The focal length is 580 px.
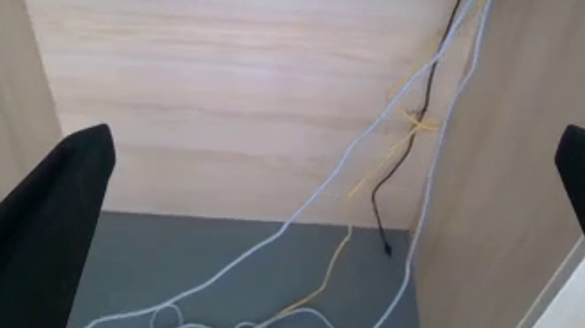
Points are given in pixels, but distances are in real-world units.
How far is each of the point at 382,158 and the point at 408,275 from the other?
0.258m

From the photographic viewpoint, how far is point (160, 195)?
1.254 m

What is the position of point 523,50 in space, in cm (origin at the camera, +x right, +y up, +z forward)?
(30.0, 14.6, 76.7)

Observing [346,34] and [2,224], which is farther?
[346,34]

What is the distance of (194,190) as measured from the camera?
1.242 metres

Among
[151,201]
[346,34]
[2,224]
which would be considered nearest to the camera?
[2,224]

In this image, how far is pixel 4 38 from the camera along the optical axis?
2.894 ft

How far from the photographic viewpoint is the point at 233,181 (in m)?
1.220

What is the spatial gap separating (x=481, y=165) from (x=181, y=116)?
1.757ft

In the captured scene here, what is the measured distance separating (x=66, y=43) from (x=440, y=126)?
65.9cm

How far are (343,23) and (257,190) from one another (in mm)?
428

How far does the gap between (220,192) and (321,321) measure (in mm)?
334

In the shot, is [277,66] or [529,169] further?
[277,66]

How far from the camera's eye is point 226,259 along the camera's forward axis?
1.231m

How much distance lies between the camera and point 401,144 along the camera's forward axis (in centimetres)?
111.4

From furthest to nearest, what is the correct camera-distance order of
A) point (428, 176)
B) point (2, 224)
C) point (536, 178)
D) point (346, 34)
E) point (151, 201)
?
point (151, 201) → point (428, 176) → point (346, 34) → point (536, 178) → point (2, 224)

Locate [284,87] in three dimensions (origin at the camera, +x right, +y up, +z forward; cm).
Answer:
(-1.2, 13.1, 104.5)

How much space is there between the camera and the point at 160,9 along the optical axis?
93.7 cm

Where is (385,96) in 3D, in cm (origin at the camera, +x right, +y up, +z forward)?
(16.5, 11.6, 104.7)

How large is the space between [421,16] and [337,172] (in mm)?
366

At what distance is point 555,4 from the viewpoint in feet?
2.248

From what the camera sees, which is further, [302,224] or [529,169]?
[302,224]

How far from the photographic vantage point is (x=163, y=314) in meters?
1.152
